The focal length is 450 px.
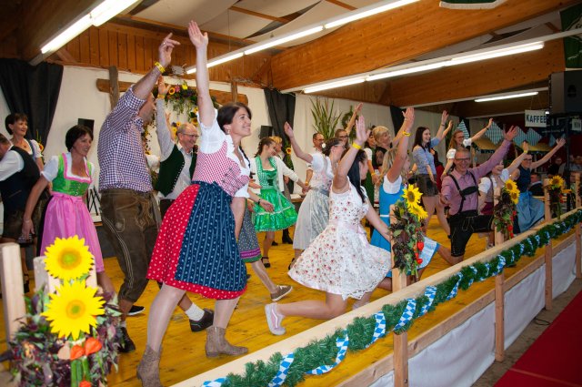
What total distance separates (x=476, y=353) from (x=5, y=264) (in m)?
2.65

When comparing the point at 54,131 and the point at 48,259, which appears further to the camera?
the point at 54,131

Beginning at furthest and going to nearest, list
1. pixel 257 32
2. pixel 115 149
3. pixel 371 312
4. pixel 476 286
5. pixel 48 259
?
pixel 257 32, pixel 476 286, pixel 115 149, pixel 371 312, pixel 48 259

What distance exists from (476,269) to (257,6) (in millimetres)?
6218

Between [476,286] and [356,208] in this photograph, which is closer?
[356,208]

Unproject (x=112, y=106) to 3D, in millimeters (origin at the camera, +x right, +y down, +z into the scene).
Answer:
(-2997, -1464, 7469)

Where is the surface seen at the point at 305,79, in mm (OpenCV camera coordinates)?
(304, -2451, 9602)

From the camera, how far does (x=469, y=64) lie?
37.7 ft

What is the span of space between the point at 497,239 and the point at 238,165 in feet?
7.37

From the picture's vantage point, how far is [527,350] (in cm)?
317

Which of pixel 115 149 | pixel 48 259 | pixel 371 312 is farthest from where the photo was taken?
pixel 115 149

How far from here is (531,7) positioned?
6188 millimetres

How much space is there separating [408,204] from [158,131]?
1812mm

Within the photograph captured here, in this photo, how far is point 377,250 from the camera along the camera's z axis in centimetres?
295

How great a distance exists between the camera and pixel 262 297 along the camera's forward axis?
3891 millimetres

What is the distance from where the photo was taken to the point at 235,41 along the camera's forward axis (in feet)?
30.7

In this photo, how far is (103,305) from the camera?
1099 mm

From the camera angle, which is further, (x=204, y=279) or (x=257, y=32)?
(x=257, y=32)

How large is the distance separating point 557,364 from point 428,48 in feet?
19.0

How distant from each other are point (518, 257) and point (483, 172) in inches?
57.3

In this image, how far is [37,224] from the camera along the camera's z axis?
4.47m

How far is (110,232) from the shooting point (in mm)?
2504

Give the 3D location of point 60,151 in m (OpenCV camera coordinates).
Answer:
(-3.64, -0.66, 7.04)
